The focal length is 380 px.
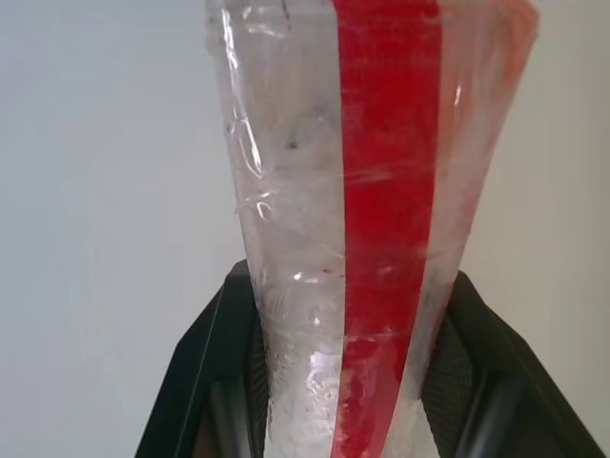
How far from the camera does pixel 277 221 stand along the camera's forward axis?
0.208 feet

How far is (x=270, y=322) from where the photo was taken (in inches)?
2.85

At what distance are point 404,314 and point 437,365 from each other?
0.01 m

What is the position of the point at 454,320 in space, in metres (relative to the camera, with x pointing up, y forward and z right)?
(-0.015, 0.065, 0.025)

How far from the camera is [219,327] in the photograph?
67mm

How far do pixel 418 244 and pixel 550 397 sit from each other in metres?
0.03

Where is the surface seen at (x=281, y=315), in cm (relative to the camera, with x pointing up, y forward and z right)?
(-1.6, 7.0, -0.5)

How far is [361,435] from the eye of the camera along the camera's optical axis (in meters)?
0.08

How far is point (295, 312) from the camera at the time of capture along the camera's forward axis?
0.07 meters

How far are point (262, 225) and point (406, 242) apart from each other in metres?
0.02

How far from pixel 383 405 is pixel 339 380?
0.01 metres

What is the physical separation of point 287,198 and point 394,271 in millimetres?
21

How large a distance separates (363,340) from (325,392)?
0.052ft

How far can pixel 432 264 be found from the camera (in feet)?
0.21

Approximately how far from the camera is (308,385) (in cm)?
7.5

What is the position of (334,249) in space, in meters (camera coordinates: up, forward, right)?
(-0.003, 0.063, 0.004)

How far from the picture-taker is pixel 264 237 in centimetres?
6.5

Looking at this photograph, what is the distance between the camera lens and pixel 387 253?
0.06m
